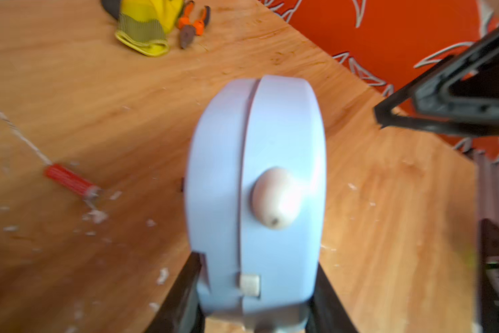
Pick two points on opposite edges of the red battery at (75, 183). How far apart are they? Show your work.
Real size ≈ 5.0 cm
Edge pixels: (47, 167), (96, 196)
Size in the image = √((96 - 47)² + (196 - 167)²) = 57 px
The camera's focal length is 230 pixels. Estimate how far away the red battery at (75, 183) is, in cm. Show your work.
Distance = focal length × real size / size in the image = 230 × 5.0 / 57 = 20.2 cm
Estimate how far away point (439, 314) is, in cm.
24.5
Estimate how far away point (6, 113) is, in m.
0.23
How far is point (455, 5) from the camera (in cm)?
44.2
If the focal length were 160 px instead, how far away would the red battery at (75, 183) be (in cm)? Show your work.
Distance = focal length × real size / size in the image = 160 × 5.0 / 57 = 14.0 cm
